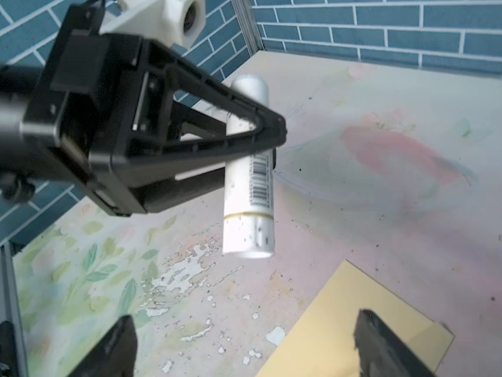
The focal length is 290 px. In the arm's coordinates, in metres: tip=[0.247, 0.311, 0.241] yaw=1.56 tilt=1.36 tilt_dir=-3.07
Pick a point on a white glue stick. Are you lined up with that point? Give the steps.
White glue stick: at (248, 190)
Going straight down, the gripper lands: below the picture
Gap right in the picture ≈ 0.004 m
Gap up in the picture ≈ 0.059 m
Picture right, in the arm's axes = (cos(yaw), sin(yaw)) = (cos(1.56), sin(1.56)) = (0.011, 1.000)
Picture up, in the arm's axes = (-sin(yaw), cos(yaw)) = (-1.000, 0.011)
Move = gap right × picture right + gap up × picture up = 0.004 × (0.011, 1.000) + 0.059 × (-1.000, 0.011) = (-0.059, 0.005) m
Target = tip + move = (0.247, 0.311) + (-0.059, 0.005) = (0.188, 0.316) m
Distance to move = √((-0.059)² + 0.005²) = 0.059 m
Lined up (within 0.02 m)? 0.059 ≥ 0.02, so no
